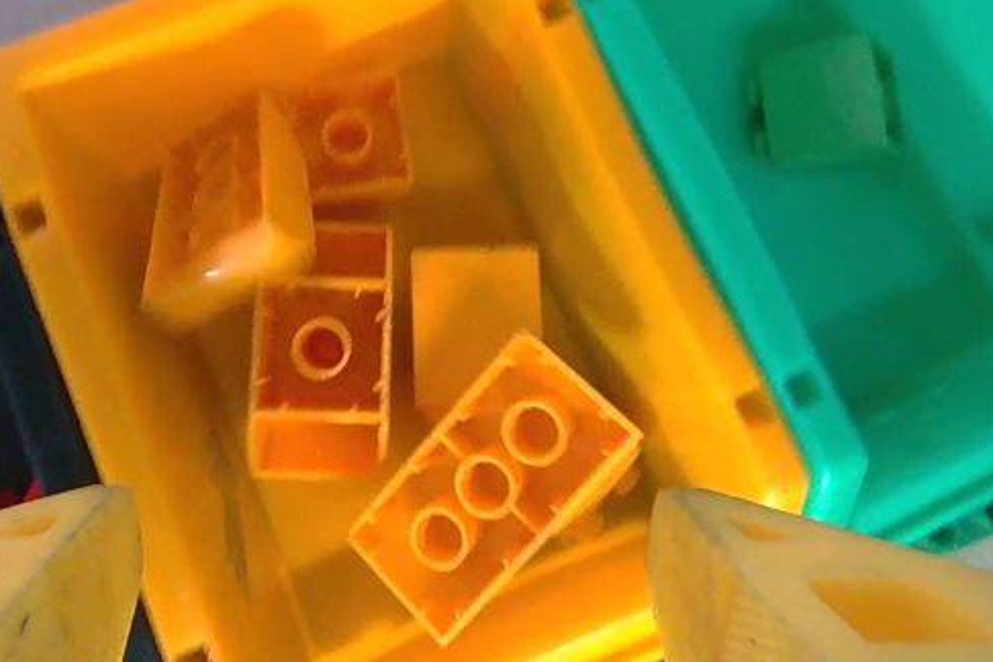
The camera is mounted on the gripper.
1. If a line-scan sensor read this frame column by column starting from the right edge, which would it capture first, the yellow-orange plastic lego brick at pixel (530, 450) or the small square green lego at pixel (824, 103)?
the small square green lego
2. Does a push to the left in the image carry the small square green lego at pixel (824, 103) toward or away from the yellow-orange plastic lego brick at pixel (530, 450)?
toward
